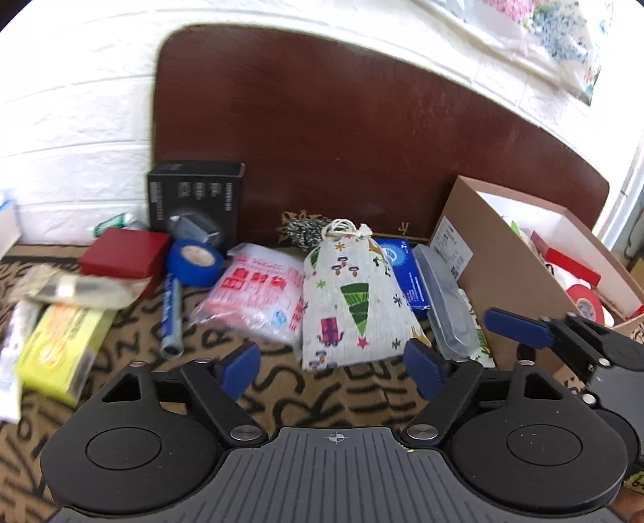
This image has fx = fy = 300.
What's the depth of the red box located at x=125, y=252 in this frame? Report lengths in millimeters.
242
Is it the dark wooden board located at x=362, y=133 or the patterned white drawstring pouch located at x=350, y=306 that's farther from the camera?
dark wooden board
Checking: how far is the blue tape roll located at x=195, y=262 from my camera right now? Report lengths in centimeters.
27.1
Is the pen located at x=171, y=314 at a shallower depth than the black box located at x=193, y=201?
yep
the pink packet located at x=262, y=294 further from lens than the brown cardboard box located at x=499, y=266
nope
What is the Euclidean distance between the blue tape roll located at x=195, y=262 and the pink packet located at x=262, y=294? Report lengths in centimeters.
8.0
